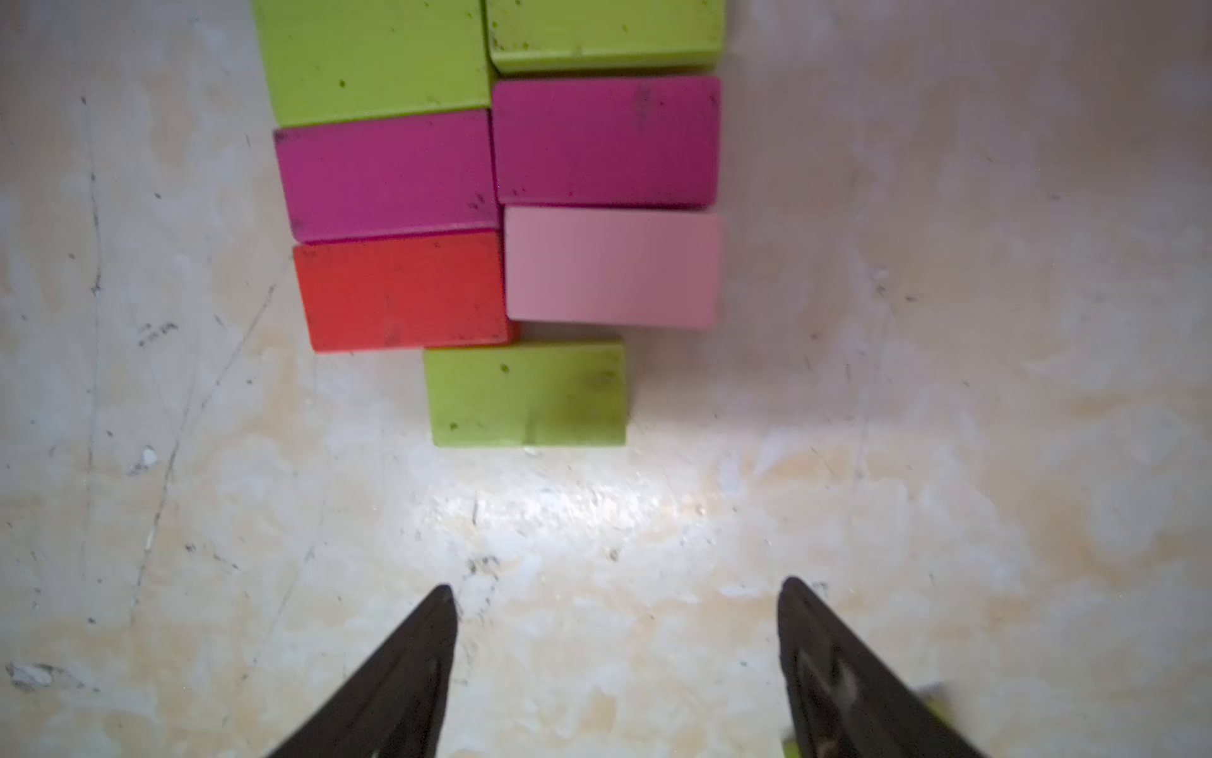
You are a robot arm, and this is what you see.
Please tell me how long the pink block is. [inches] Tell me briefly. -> The estimated length of the pink block is 2.4 in.
